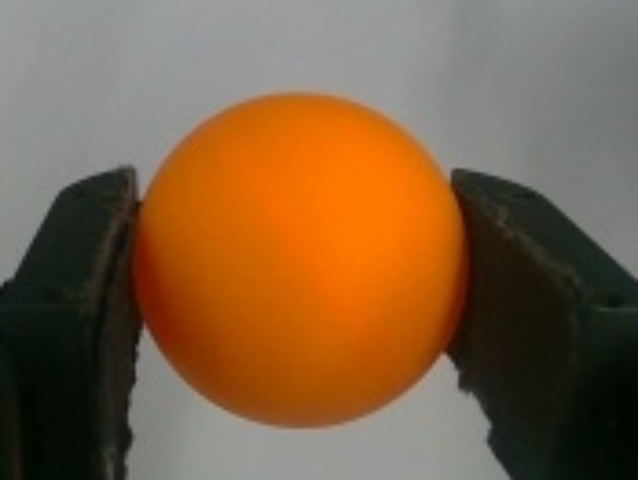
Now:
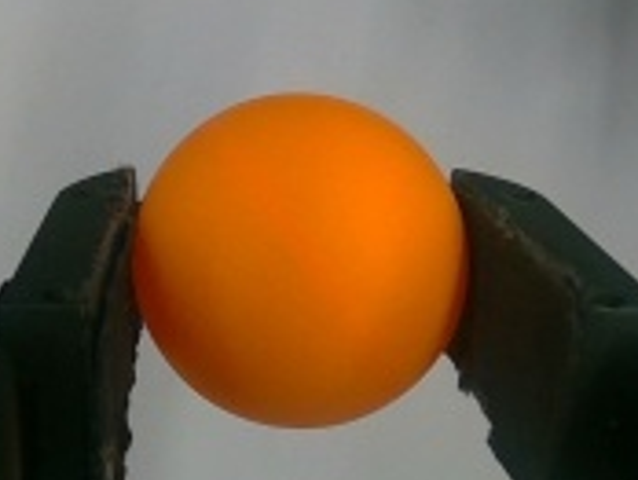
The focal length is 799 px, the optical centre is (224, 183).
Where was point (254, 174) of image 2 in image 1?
moved
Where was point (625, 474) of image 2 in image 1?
on the gripper
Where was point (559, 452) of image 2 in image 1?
on the gripper
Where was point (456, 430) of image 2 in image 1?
out of view
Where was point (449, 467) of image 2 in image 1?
out of view
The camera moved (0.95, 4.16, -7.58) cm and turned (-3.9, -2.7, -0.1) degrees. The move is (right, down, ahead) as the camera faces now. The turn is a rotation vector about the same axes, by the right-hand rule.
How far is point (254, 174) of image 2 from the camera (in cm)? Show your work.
Match in image 1: it moved, so can't triangulate
Depth by eye: about 7.9 cm
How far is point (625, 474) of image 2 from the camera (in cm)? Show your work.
Match in image 1: it moves with the camera, so can't triangulate
Depth by eye: about 6.6 cm
